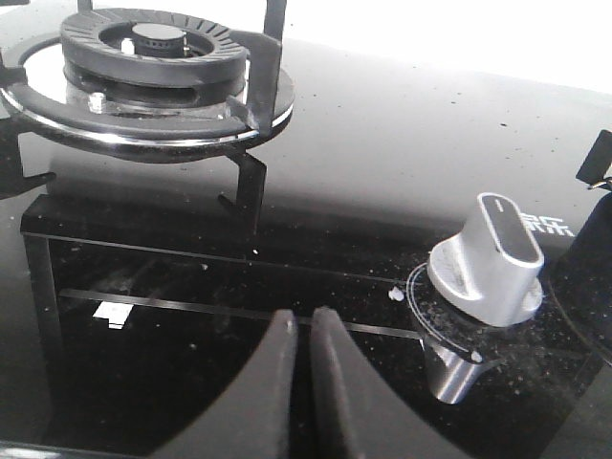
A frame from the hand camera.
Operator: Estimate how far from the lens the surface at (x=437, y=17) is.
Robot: 0.557 m
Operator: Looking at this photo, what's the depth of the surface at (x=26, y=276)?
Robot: 0.166 m
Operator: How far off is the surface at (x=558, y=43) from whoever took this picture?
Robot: 0.566 m
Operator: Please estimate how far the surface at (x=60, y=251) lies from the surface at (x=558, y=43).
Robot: 0.591 m
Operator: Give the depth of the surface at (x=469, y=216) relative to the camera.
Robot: 0.185 m
